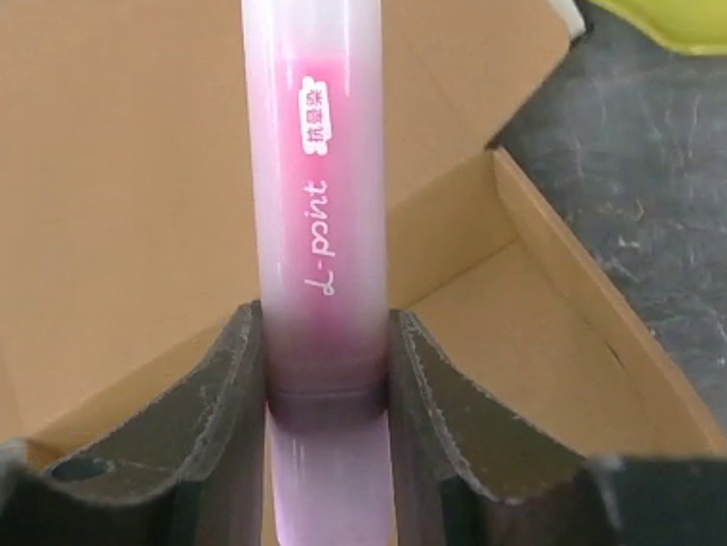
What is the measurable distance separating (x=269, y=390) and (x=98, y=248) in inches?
9.71

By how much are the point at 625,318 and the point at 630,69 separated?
0.532ft

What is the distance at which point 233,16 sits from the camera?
362 millimetres

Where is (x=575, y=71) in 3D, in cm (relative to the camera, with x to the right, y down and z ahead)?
(10.3, -9.8, 35.8)

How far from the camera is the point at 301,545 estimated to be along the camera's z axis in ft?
0.486

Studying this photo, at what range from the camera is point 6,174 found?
38.1 centimetres

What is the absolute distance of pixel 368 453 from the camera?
14.4 cm

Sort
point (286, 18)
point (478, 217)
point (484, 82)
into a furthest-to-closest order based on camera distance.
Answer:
1. point (478, 217)
2. point (484, 82)
3. point (286, 18)

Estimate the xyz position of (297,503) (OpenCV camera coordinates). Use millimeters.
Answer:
(-13, 44, 146)

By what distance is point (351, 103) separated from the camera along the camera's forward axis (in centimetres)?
12.4

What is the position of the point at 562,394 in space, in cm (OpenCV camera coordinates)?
(9.0, 5.5, 34.6)

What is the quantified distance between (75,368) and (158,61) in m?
0.157

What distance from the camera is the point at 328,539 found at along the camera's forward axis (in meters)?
0.148

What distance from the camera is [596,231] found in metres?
0.350

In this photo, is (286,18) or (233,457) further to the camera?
(286,18)

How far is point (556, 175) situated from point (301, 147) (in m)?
0.254

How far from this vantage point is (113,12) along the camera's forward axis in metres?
0.388

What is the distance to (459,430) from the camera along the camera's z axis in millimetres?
88

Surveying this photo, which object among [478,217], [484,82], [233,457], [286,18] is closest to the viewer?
[233,457]

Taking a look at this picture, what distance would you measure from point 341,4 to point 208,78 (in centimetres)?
25.5

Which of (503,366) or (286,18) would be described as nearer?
(286,18)

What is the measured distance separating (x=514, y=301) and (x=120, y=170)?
202 millimetres

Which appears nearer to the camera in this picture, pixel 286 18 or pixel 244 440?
pixel 244 440
